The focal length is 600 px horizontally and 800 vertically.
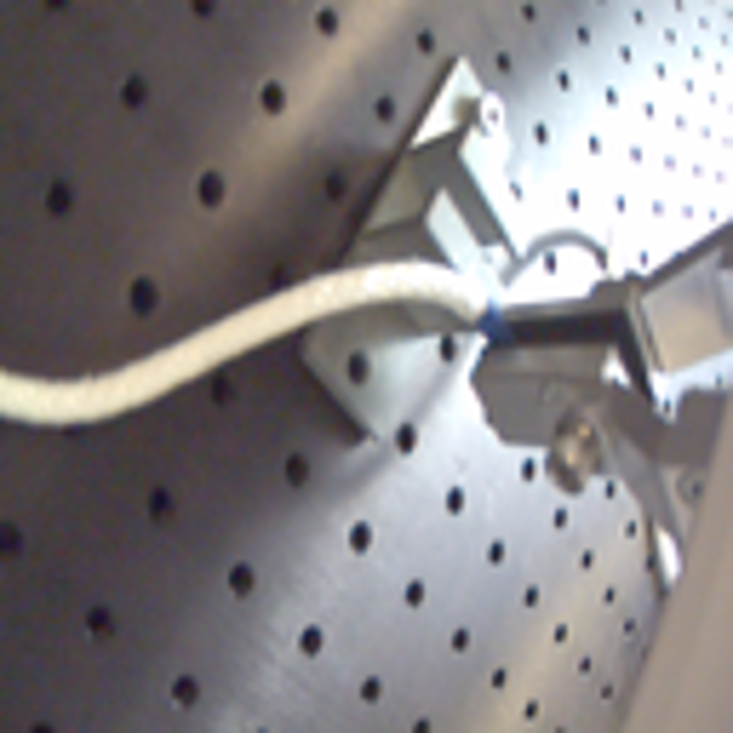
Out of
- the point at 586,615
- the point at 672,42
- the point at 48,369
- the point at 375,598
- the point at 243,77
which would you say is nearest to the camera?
the point at 48,369

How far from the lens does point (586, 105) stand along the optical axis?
0.214 m

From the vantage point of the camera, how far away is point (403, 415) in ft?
0.537

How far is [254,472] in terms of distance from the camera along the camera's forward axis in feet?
0.453

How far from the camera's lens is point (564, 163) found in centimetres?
20.5

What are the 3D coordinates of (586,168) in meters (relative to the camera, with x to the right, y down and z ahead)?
(0.081, -0.058, 0.214)

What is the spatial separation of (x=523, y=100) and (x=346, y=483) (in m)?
0.115

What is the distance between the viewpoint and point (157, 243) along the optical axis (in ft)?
0.405

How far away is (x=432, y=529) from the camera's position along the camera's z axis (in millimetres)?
171

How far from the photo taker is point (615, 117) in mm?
227

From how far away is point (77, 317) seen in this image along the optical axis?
113mm

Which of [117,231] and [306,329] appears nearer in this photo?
[117,231]

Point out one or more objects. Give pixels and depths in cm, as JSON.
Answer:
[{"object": "clip", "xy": [432, 243], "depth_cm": 13.3}]

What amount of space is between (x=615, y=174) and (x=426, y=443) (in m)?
0.126

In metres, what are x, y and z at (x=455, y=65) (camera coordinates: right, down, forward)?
(0.025, -0.068, 0.169)

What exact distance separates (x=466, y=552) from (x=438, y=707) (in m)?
0.038

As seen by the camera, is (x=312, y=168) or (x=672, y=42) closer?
(x=312, y=168)
